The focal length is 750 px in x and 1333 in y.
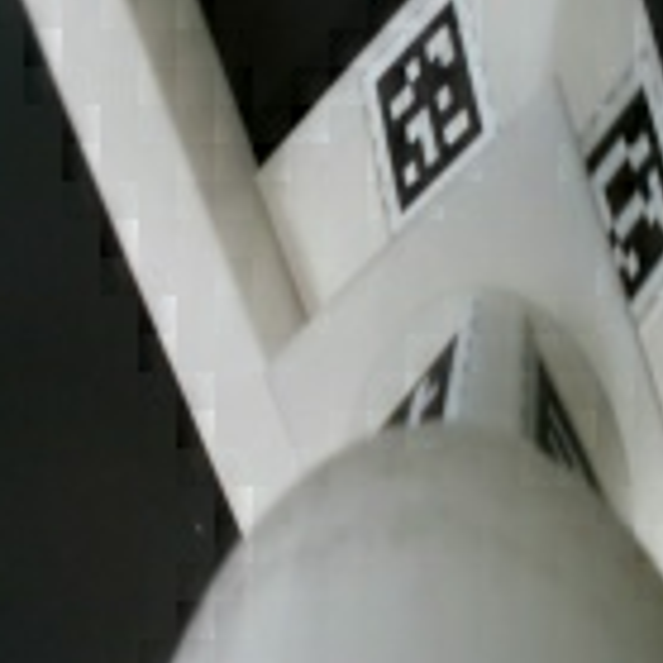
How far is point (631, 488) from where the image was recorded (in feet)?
0.386

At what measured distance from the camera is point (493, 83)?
0.495 feet

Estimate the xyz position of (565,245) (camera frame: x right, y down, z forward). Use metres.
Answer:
(0.035, -0.007, 0.113)

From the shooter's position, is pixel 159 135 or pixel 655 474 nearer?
pixel 655 474

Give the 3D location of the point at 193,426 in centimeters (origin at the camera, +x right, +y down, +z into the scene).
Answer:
(-3.8, 1.5, 21.2)

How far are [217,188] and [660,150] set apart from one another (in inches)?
3.74

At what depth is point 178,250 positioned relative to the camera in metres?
0.167

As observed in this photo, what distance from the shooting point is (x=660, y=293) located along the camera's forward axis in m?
0.154

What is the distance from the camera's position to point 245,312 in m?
0.168

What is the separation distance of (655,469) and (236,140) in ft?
0.345

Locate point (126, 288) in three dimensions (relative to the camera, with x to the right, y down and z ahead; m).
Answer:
(-0.055, -0.006, 0.208)

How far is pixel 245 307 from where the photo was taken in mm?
168

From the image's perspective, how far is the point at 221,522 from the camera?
0.216 m

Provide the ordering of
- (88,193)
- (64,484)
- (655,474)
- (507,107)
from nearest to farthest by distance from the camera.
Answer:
(655,474)
(507,107)
(88,193)
(64,484)

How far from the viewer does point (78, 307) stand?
8.38 inches

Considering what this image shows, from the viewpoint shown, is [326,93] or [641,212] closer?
[641,212]

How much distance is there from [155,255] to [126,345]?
0.158 feet

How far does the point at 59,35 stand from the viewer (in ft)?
0.535

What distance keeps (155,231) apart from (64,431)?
0.073 m

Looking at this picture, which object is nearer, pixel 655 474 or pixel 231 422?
pixel 655 474

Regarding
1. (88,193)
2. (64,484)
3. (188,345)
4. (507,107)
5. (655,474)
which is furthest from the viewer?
(64,484)

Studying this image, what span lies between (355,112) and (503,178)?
6.2cm

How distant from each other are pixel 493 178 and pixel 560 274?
1.3cm
